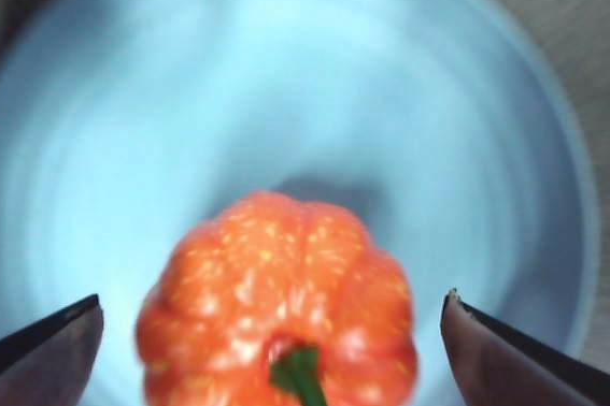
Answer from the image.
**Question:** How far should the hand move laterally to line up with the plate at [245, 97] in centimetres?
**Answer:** Left by 1.0 cm

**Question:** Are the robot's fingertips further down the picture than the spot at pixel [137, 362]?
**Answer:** No

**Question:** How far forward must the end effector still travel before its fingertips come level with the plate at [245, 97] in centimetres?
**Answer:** 6.4 cm

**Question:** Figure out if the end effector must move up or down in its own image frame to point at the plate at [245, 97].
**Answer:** Up

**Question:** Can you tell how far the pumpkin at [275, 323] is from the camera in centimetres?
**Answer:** 11.8 cm

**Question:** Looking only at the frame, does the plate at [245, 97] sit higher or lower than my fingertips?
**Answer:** Higher

